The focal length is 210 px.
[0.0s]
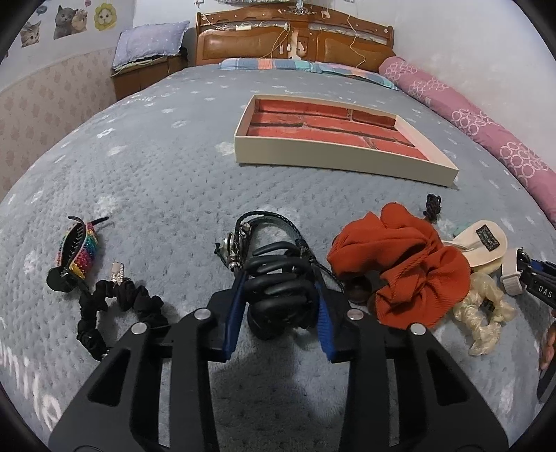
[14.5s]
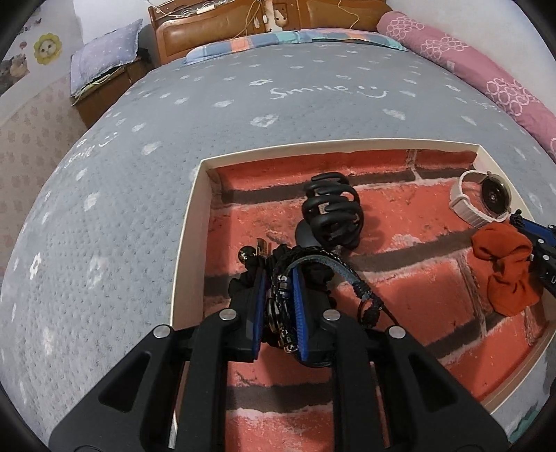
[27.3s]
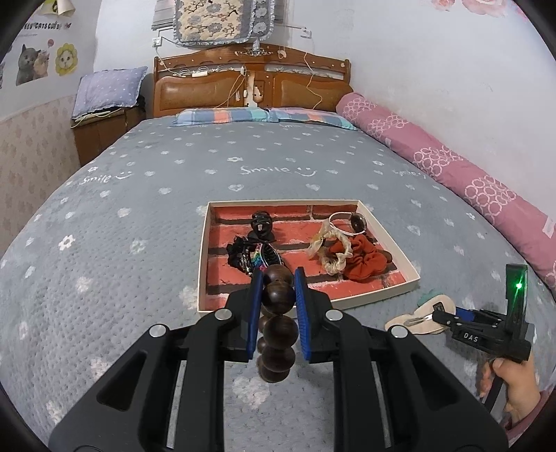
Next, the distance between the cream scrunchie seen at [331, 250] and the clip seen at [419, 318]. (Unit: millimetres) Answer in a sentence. The clip seen at [419, 318] lies at a distance from the cream scrunchie seen at [331, 250] of about 179mm.
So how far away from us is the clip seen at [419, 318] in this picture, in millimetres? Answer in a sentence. The camera is separated from the clip seen at [419, 318] by 244mm.
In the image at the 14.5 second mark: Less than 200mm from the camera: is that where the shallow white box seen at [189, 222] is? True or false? True
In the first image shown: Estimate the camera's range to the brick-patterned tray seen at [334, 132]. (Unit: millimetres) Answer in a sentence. The z-distance from the camera to the brick-patterned tray seen at [334, 132] is 334mm.
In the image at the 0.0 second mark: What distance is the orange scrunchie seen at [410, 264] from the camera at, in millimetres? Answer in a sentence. Along the camera's viewing axis, the orange scrunchie seen at [410, 264] is 90mm out.
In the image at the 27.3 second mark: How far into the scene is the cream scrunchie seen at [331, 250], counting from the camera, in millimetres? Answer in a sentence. The camera is separated from the cream scrunchie seen at [331, 250] by 320mm.
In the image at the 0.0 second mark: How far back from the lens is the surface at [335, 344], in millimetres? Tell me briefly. From the lens, the surface at [335, 344] is about 66mm away.
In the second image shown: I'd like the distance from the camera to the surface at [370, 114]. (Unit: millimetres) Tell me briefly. Measured from the camera, the surface at [370, 114] is 269mm away.
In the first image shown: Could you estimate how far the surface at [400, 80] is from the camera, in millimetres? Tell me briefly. The camera is separated from the surface at [400, 80] by 1133mm.
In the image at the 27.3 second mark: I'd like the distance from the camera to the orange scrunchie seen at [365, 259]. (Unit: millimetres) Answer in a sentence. The camera sees the orange scrunchie seen at [365, 259] at a depth of 326mm.
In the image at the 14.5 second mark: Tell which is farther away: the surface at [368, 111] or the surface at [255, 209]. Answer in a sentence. Looking at the surface at [368, 111] and the surface at [255, 209], the one further back is the surface at [368, 111].
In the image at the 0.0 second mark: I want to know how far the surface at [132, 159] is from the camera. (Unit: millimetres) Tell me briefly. The surface at [132, 159] lies at roughly 246mm from the camera.
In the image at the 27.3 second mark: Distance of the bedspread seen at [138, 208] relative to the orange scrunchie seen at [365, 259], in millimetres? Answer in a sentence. Between the orange scrunchie seen at [365, 259] and the bedspread seen at [138, 208], the distance is 480mm.
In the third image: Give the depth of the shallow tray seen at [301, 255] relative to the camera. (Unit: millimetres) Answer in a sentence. The camera sees the shallow tray seen at [301, 255] at a depth of 353mm.
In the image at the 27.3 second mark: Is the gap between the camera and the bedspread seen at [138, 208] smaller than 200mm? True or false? False
